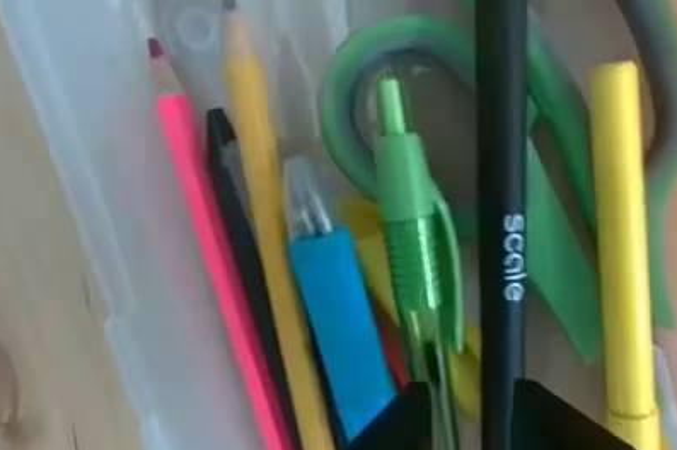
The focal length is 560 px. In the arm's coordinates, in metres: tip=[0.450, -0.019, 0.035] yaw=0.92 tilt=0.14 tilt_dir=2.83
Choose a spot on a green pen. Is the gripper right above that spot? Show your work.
Green pen: at (413, 256)
Where the gripper would land: (465, 371)
Gap right in the picture ≈ -0.012 m
Gap up in the picture ≈ 0.027 m
Picture right, in the arm's axes = (cos(yaw), sin(yaw)) = (cos(0.92), sin(0.92)) = (0.606, 0.796)
Picture up, in the arm's axes = (-sin(yaw), cos(yaw)) = (-0.796, 0.606)
Move = gap right * picture right + gap up * picture up = -0.012 * (0.606, 0.796) + 0.027 * (-0.796, 0.606) = (-0.029, 0.007) m
Target = tip + move = (0.450, -0.019) + (-0.029, 0.007) = (0.421, -0.012) m
Distance to move = sqrt((-0.029)^2 + 0.007^2) = 0.030 m
Lined up (within 0.02 m)? 0.030 >= 0.02, so no
